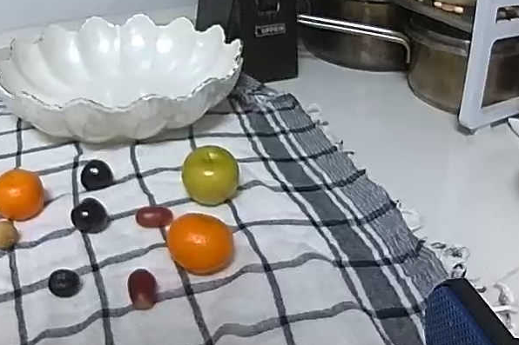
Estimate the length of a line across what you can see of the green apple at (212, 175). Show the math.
Real span ≈ 4.7 cm
Edge pixels: (181, 175), (239, 175)
Span in pixels = 239 - 181 = 58 px
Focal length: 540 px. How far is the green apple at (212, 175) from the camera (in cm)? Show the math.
Depth = focal length * real span / span in pixels = 540 * 4.7 / 58 = 43.8 cm
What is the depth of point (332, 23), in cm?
67.2
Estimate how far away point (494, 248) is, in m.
0.378
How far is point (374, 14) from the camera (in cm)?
67.7
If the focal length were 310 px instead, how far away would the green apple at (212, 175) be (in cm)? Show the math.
Depth = focal length * real span / span in pixels = 310 * 4.7 / 58 = 25.1 cm
